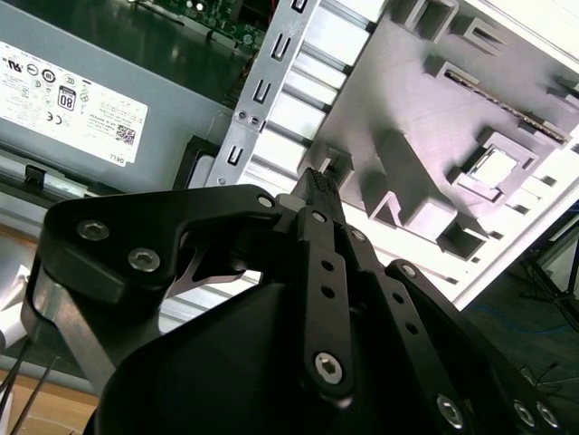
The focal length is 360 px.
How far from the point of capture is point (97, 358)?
6.8 cm

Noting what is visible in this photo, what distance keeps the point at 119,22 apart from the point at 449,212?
25.1 centimetres

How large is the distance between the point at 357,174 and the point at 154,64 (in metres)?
0.238

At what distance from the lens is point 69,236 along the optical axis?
0.073 meters

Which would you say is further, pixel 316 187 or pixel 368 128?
pixel 368 128

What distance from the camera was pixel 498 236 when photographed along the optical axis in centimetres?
42.1

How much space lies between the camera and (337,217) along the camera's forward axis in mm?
138

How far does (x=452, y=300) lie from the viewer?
1.560 feet

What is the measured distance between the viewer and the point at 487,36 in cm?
28.8

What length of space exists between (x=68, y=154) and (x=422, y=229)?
0.754 ft

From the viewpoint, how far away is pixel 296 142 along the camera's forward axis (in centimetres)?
37.0

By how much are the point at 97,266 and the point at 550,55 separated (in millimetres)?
388

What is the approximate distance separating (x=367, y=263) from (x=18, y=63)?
0.204m

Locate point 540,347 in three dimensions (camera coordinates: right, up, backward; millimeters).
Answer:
(1250, -655, -1756)

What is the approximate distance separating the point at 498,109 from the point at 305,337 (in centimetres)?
35.4

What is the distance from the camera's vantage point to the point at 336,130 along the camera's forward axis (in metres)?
0.355

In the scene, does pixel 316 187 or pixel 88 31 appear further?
pixel 88 31

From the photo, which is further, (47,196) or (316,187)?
(47,196)

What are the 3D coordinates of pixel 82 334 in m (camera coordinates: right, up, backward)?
(-0.041, -0.024, -0.071)

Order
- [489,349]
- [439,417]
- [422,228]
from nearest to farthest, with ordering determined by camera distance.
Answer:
[439,417], [489,349], [422,228]

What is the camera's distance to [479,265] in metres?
0.445

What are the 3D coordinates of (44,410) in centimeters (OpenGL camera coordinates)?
(-56.3, -44.8, -81.6)

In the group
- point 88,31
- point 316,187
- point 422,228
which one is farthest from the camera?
point 422,228
